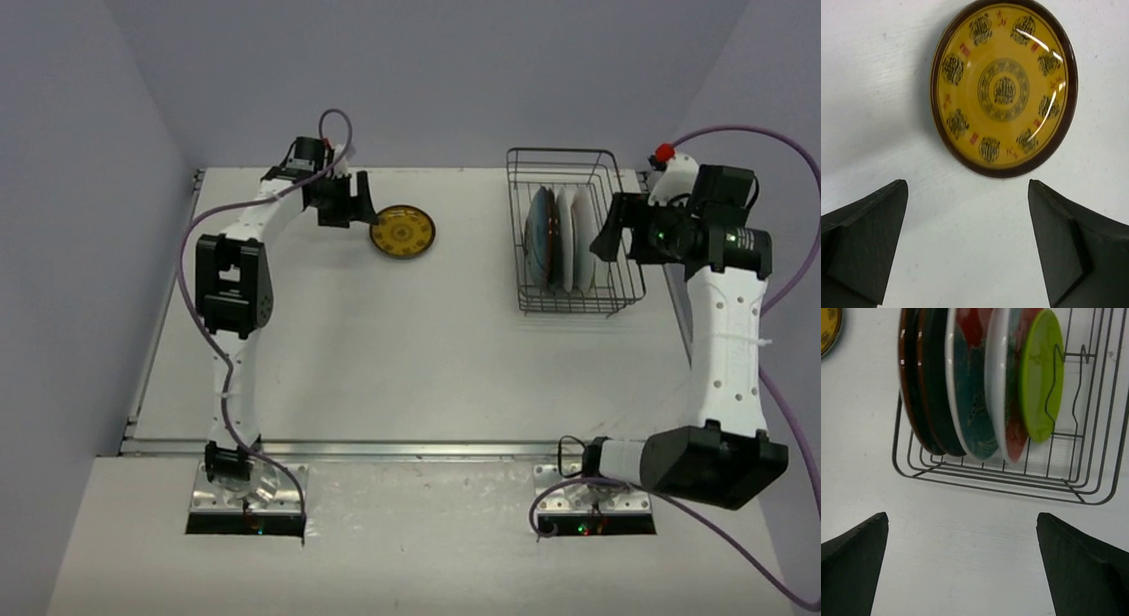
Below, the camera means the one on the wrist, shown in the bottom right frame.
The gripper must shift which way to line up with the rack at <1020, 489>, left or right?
right
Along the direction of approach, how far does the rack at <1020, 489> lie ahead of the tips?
~18.0 cm
